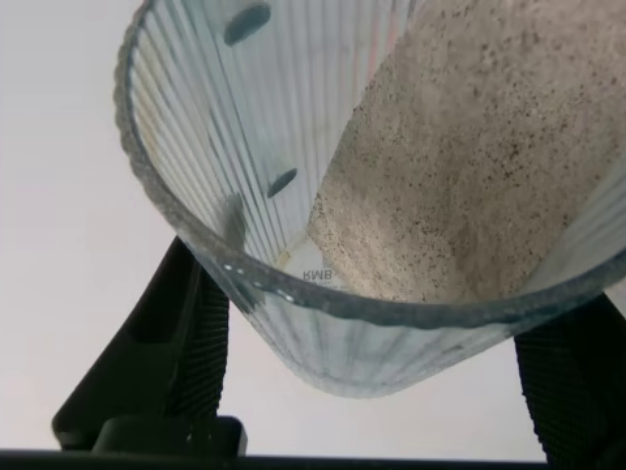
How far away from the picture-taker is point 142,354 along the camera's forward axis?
0.250 feet

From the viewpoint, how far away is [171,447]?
6.1 centimetres

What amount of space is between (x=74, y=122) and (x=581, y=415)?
498 millimetres

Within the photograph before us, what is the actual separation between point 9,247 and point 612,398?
54.1 cm

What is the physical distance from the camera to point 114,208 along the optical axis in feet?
1.487

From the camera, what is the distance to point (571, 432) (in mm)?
78

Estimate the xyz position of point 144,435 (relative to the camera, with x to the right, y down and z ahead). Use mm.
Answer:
(-25, 29, 62)

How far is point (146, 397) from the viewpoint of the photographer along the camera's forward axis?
70 millimetres

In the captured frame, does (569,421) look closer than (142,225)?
Yes

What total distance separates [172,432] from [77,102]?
471mm

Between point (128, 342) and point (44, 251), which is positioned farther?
point (44, 251)

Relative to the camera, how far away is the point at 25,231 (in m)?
0.458

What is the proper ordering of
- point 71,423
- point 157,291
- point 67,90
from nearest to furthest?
point 71,423, point 157,291, point 67,90

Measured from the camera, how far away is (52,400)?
480 mm

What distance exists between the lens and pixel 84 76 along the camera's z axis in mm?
439

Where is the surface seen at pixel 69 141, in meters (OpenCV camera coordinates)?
(-0.254, -0.098, 0.448)

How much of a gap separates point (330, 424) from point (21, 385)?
35.8cm
